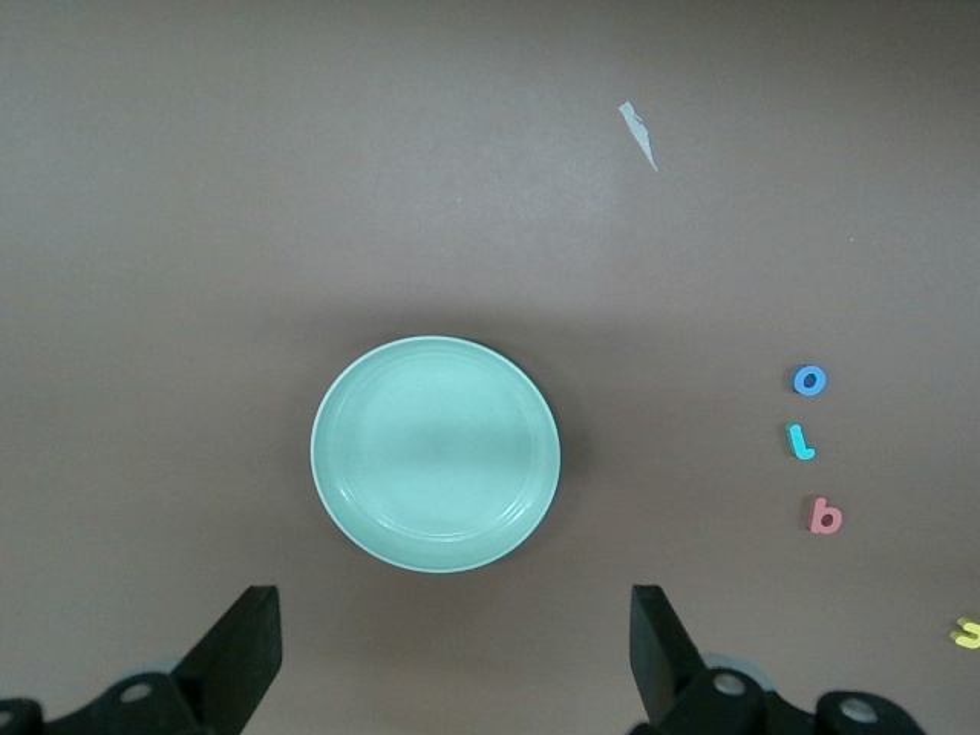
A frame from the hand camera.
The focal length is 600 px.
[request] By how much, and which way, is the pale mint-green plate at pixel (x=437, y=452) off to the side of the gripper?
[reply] 3.8 cm to the left
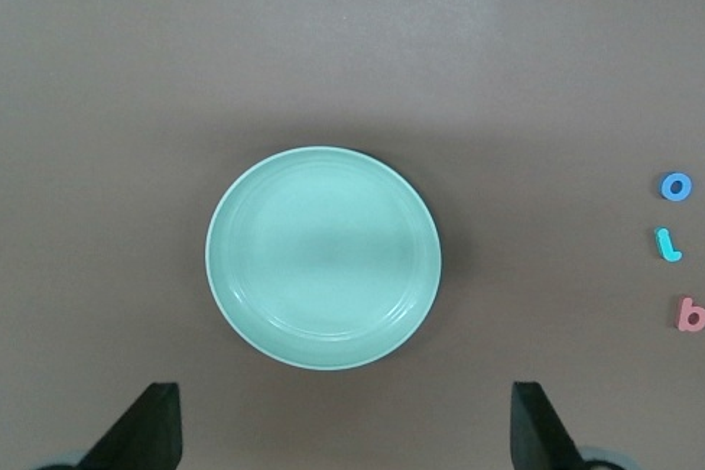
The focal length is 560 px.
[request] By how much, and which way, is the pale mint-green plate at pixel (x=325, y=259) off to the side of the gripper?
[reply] 4.0 cm to the left
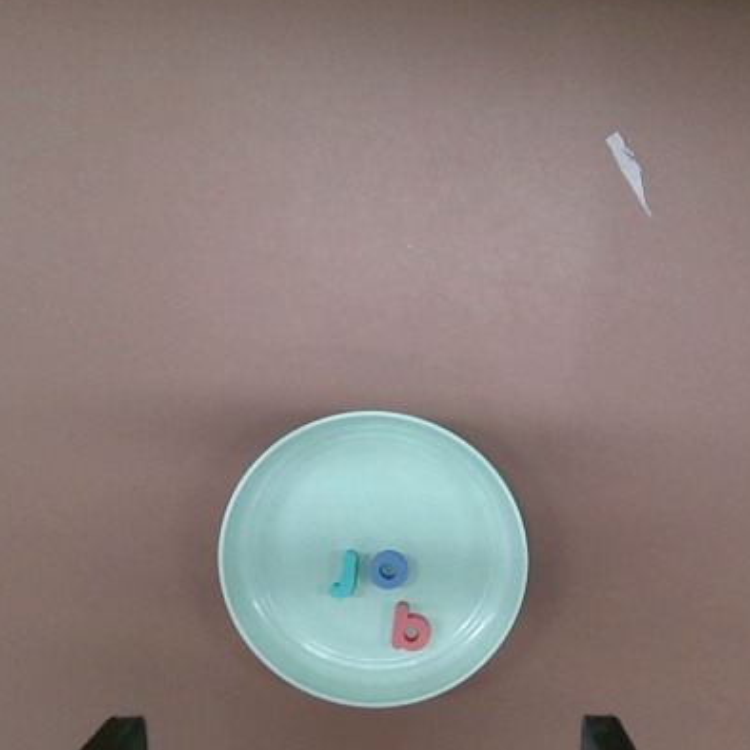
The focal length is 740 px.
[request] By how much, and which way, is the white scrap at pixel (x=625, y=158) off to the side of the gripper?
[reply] 14.1 cm to the right
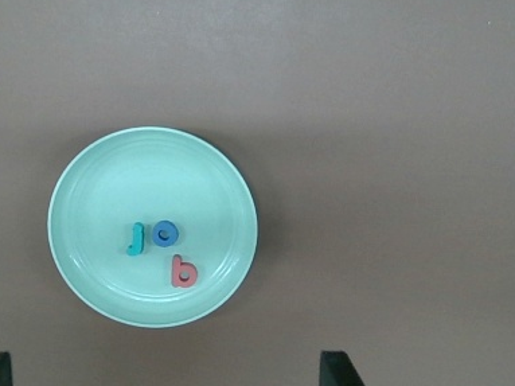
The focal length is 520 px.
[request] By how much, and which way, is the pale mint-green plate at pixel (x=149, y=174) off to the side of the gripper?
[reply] 3.9 cm to the left
